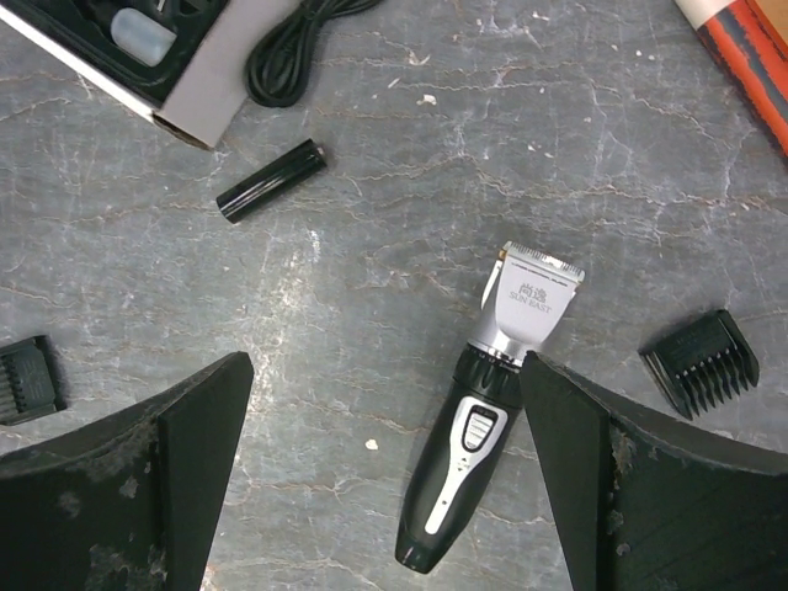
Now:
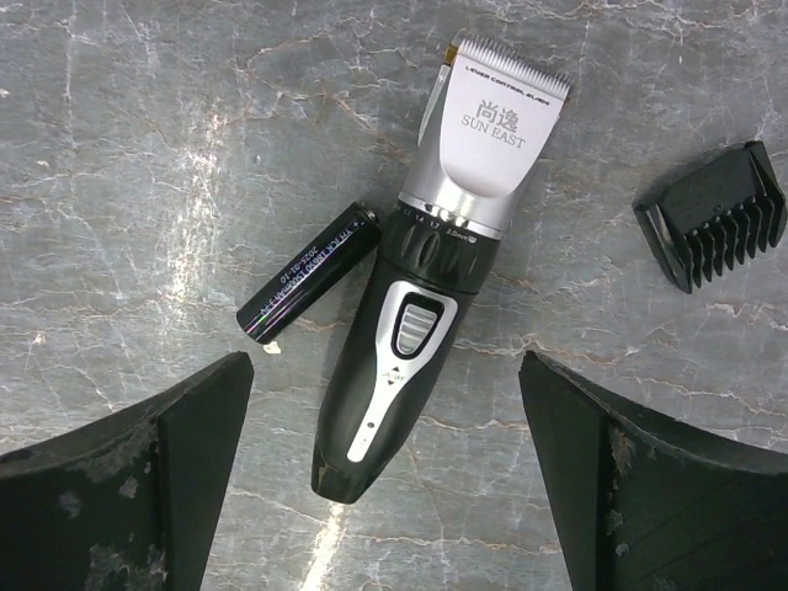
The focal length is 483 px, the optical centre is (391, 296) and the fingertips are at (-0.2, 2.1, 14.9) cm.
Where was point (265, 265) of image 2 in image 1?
[372, 383]
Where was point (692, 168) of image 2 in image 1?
[680, 326]
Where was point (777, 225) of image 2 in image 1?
[751, 371]
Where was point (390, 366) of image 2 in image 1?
[460, 457]
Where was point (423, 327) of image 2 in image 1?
[483, 430]
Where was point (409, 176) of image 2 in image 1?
[475, 327]
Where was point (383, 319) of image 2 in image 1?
[456, 423]
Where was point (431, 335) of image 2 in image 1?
[489, 436]
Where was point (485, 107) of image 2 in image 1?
[525, 287]
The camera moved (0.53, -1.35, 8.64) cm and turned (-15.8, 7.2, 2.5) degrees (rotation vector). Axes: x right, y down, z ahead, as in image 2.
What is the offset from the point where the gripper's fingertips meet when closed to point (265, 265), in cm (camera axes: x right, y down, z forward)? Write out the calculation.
Same point in image 1: (372, 383)
Lens distortion: small
Corrected for the turn = (372, 383) rotated by (15.8, -7.2, -2.5) degrees = (312, 251)
Shift in x = 312 - 265 = 47 px
Pixels from centre = 312 - 391 = -79 px
Depth = (focal length * move right - pixels from centre * move ahead) / shift = (483 * 0.53 - (-79) * 8.64) / 47 = (255.99 - (-682.56)) / 47 = 938.55 / 47 = 20.0 cm
Right of the camera = (x - centre x) * depth / focal length = (265 - 391) * 20.0 / 483 = -5.2 cm
Down from the camera = (y - centre y) * depth / focal length = (265 - 296) * 20.0 / 483 = -1.3 cm
From the fingertips = (right, down, depth) - fingertips = (-5.2, -1.3, 20.0) - (-0.2, 2.1, 14.9) = (-5.0, -3.4, 5.1) cm
Between the fingers? no
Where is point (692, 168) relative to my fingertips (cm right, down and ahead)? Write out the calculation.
Same point in image 1: (680, 326)
Lens distortion: small
Corrected for the turn = (680, 326) rotated by (15.8, -7.2, -2.5) degrees = (607, 182)
Shift in x = 607 - 692 = -85 px
Pixels from centre = 607 - 391 = 216 px
Depth = (focal length * move right - pixels from centre * move ahead) / shift = (483 * 0.53 - 216 * 8.64) / (-85) = (255.99 - 1866.24) / (-85) = -1610.25 / (-85) = 18.9 cm
Right of the camera: about 11.9 cm
Down from the camera: about -5.1 cm
From the fingertips = (right, down, depth) - fingertips = (11.9, -5.1, 18.9) - (-0.2, 2.1, 14.9) = (12.1, -7.2, 4.0) cm
Between the fingers? no
